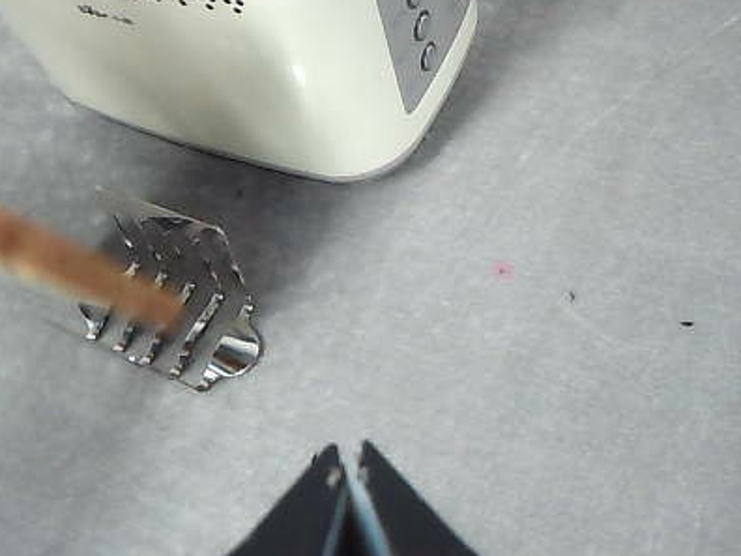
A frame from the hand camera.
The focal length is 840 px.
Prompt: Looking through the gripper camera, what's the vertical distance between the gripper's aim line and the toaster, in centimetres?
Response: 5.9 cm up relative to the gripper axis.

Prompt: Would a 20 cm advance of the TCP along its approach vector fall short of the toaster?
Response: yep

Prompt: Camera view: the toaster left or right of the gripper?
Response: Pretty sure it's left.

